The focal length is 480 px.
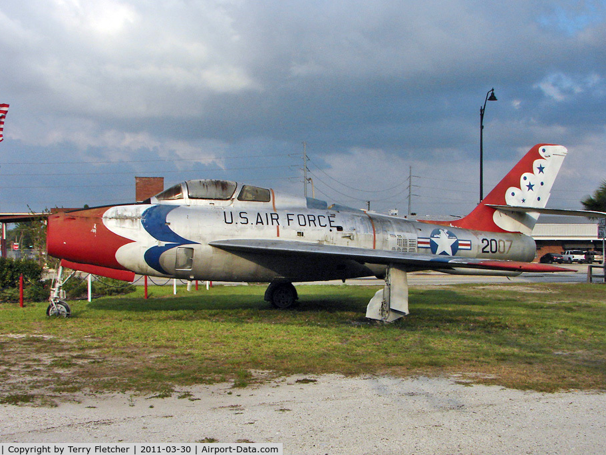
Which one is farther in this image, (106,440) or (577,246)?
(577,246)

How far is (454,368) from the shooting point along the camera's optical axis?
25.1ft

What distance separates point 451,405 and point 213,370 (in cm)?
348

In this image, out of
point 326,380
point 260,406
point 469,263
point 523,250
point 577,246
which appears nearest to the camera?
point 260,406

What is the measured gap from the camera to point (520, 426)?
512 centimetres

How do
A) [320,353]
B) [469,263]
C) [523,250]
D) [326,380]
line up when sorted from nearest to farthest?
[326,380], [320,353], [469,263], [523,250]

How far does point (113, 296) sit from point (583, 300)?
700 inches

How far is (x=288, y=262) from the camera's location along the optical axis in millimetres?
12591

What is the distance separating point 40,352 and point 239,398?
4.48 metres

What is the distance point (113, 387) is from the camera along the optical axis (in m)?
6.33

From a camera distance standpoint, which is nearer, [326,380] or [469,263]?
[326,380]

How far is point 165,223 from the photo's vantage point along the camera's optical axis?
37.9 ft

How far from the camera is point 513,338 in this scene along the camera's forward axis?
10.2 m

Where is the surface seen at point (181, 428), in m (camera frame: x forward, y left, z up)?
(4.85, 1.23, -2.04)

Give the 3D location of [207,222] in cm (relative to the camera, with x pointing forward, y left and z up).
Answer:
(1184, 236, 11)

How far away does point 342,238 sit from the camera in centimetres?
1310

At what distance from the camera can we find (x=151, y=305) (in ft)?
48.7

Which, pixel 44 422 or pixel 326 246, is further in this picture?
pixel 326 246

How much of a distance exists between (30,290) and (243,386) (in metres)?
13.7

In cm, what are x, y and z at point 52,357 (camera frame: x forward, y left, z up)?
(799, 421, -218)

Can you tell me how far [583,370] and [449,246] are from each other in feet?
22.5

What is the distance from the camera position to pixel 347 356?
8.35m

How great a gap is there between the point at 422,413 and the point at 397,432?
0.70 meters
